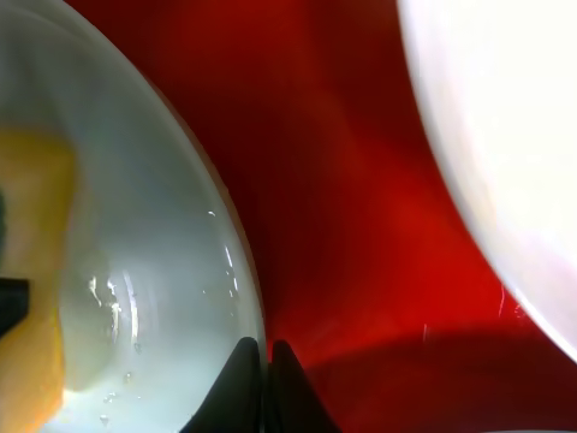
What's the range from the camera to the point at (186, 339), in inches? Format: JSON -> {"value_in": 4.5}
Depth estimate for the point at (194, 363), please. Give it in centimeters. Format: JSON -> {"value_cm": 11.6}
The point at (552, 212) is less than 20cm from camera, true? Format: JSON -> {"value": true}
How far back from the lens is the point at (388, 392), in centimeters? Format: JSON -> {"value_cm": 10.4}
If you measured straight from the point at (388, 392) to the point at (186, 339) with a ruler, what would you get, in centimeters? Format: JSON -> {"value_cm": 5.8}
